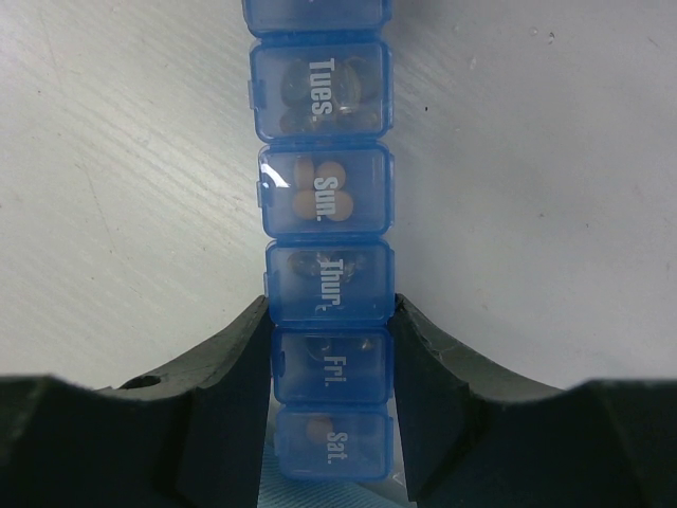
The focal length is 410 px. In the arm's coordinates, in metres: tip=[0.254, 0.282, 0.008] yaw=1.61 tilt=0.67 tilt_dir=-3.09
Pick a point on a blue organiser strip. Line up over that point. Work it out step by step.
Blue organiser strip: pixel (321, 85)
Going straight down, the gripper lands at: (333, 302)
Offset right in the image ≈ -0.003 m
Offset up in the image ≈ 0.071 m
Image right, in the arm's axes = (cos(yaw), sin(yaw)) = (cos(1.61), sin(1.61)) = (-0.039, 0.999)
Image up, in the arm's axes = (-sin(yaw), cos(yaw)) = (-0.999, -0.039)
Move = offset right × image right + offset up × image up = -0.003 × (-0.039, 0.999) + 0.071 × (-0.999, -0.039) = (-0.071, -0.006) m
Target = tip + move = (0.254, 0.282) + (-0.071, -0.006) = (0.183, 0.276) m
Length of the move = √((-0.071)² + (-0.006)²) = 0.071 m
Already lined up (within 0.02 m)? 0.071 ≥ 0.02, so no
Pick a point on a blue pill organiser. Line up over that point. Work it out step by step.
Blue pill organiser: pixel (340, 441)
Going straight down, the gripper lands at: (333, 302)
Offset right in the image ≈ 0.002 m
Offset up in the image ≈ -0.039 m
Image right, in the arm's axes = (cos(yaw), sin(yaw)) = (cos(1.61), sin(1.61)) = (-0.039, 0.999)
Image up, in the arm's axes = (-sin(yaw), cos(yaw)) = (-0.999, -0.039)
Move = offset right × image right + offset up × image up = 0.002 × (-0.039, 0.999) + (-0.039) × (-0.999, -0.039) = (0.039, 0.004) m
Target = tip + move = (0.254, 0.282) + (0.039, 0.004) = (0.293, 0.286) m
Length of the move = √(0.039² + 0.004²) = 0.039 m
Already lined up (within 0.02 m)? 0.039 ≥ 0.02, so no
